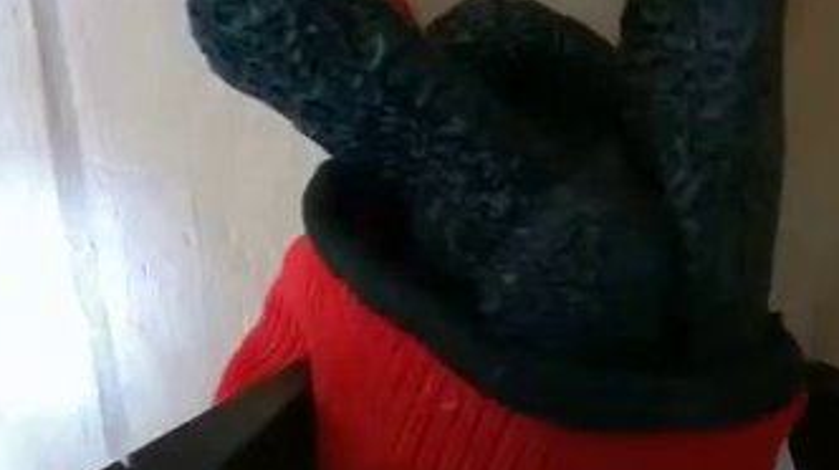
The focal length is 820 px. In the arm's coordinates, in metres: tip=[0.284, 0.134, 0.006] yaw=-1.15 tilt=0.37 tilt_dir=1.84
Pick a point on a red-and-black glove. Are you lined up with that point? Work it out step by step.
Red-and-black glove: pixel (511, 299)
Spot straight below the gripper: (568, 394)
Error right in the image ≈ 0.002 m
Error up in the image ≈ 0.024 m
Image right, in the arm's axes = (cos(yaw), sin(yaw)) = (cos(-1.15), sin(-1.15)) = (0.408, -0.913)
Image up, in the arm's axes = (-sin(yaw), cos(yaw)) = (0.913, 0.408)
Move = error right · image right + error up · image up = 0.002 · (0.408, -0.913) + 0.024 · (0.913, 0.408) = (0.023, 0.008) m
Target = tip + move = (0.284, 0.134) + (0.023, 0.008) = (0.307, 0.142) m
Length of the move = √(0.023² + 0.008²) = 0.024 m
Lined up (within 0.02 m)? 0.024 ≥ 0.02, so no
